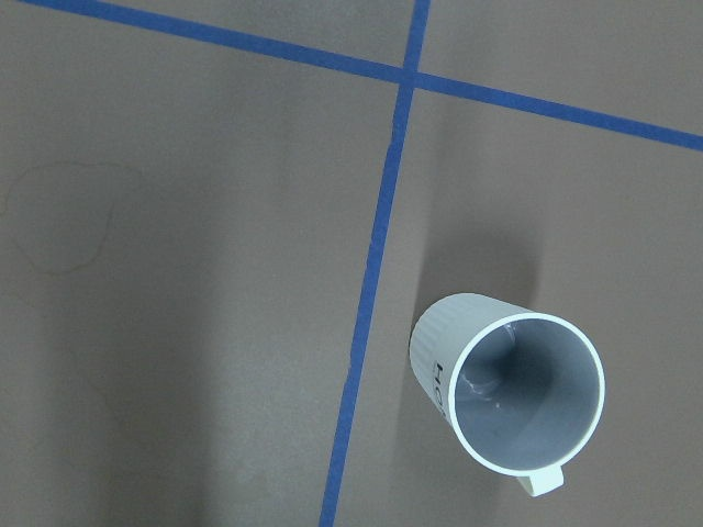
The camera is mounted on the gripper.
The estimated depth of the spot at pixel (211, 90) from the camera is 0.310m.
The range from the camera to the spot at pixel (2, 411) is 0.312m.
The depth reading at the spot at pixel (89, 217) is 0.308m.
